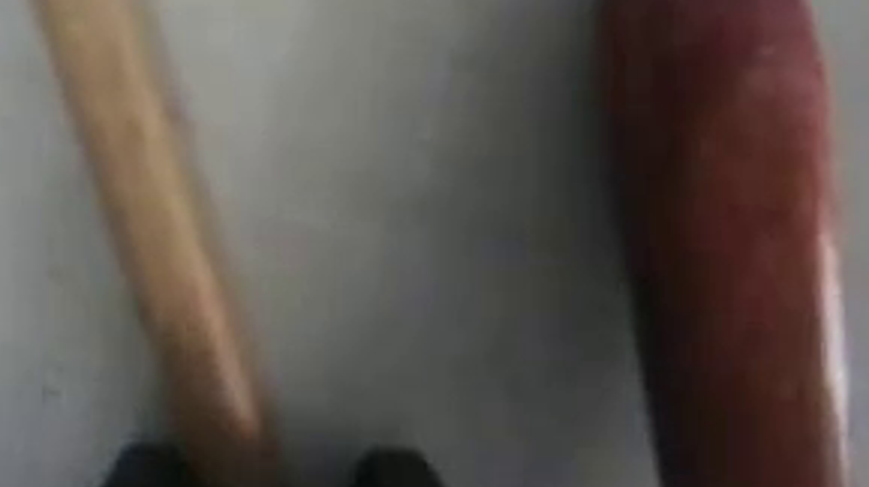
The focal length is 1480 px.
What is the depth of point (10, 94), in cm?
11.3
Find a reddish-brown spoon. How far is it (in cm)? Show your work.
Location: (741, 278)
Edges: (649, 392), (845, 362)
Size in the image = √((845 − 649)² + (392 − 362)²) = 198 px
Actual size ≈ 1.5 cm
Distance from the camera = focal length × actual size ÷ size in the image = 1480 × 1.5 ÷ 198 = 11.2 cm
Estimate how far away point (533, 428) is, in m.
0.121
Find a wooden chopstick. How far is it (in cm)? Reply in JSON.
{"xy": [88, 37], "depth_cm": 11.2}
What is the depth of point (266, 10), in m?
0.111
